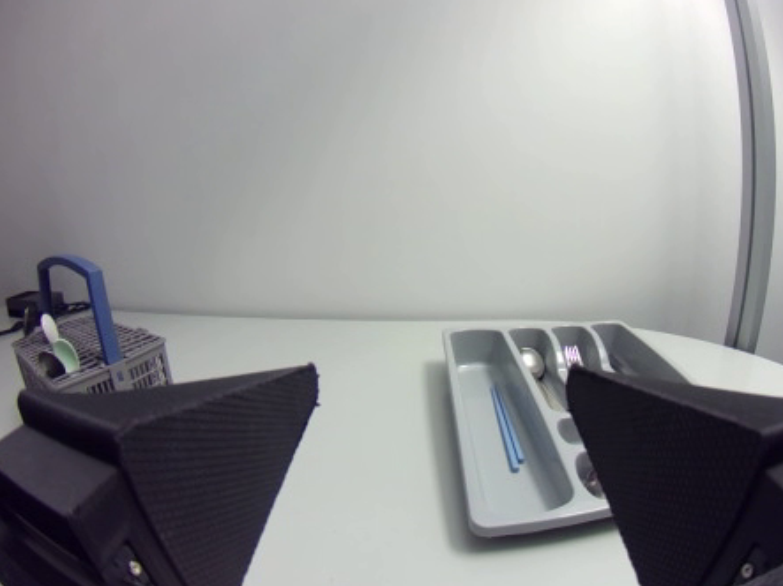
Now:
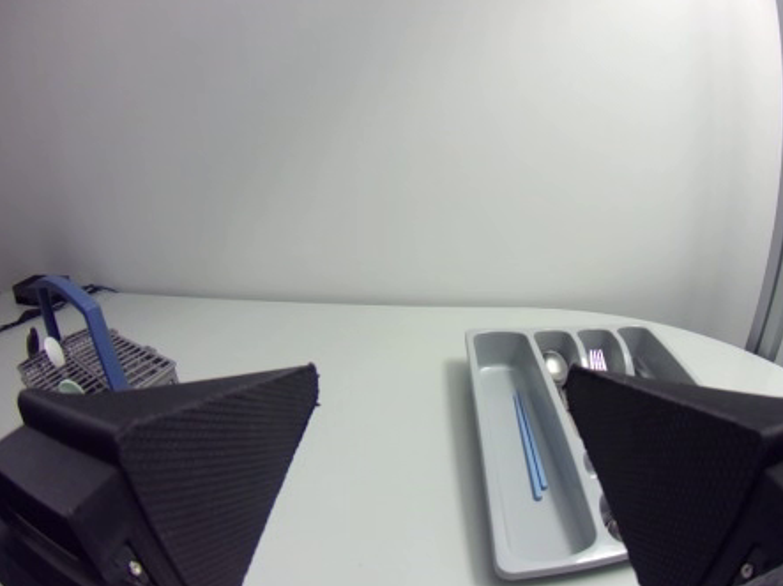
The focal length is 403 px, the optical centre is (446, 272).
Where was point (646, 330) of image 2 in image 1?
[621, 327]
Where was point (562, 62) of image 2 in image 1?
[530, 85]
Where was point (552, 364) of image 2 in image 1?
[528, 358]
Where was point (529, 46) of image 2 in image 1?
[499, 71]
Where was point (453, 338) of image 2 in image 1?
[431, 341]
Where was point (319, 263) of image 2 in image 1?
[304, 280]
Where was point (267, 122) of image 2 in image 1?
[257, 145]
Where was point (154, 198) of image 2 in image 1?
[148, 217]
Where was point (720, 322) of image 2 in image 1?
[699, 324]
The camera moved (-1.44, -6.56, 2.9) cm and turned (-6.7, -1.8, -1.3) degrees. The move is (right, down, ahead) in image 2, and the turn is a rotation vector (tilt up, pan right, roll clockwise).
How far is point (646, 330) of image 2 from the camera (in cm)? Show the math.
Match in image 1: (621, 327)
Lens distortion: too large to triangulate
Depth ≈ 54.8 cm
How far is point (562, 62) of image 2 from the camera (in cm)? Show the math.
Match in image 1: (530, 85)
Lens distortion: too large to triangulate
Depth ≈ 64.5 cm
